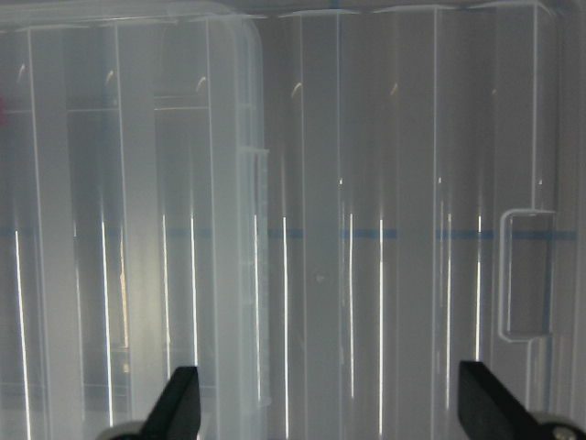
### At what distance from the camera does point (477, 122) appear? Tell me briefly.
451 mm.

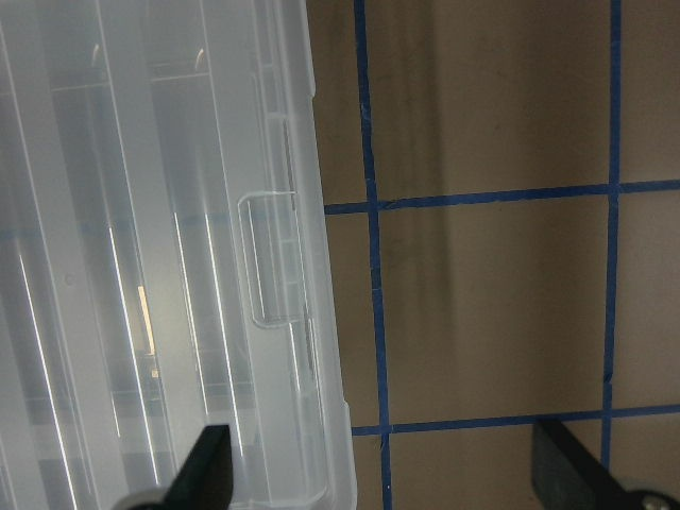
### At what distance from the camera does point (391, 442) appear? Tell me briefly.
531 mm.

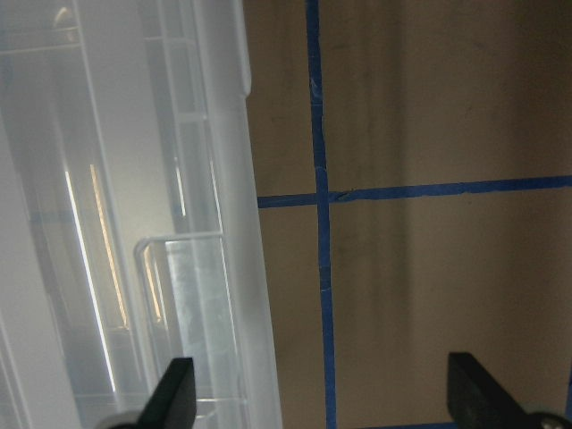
### At what distance from the camera does point (357, 307) appear? Tell me briefly.
379 mm.

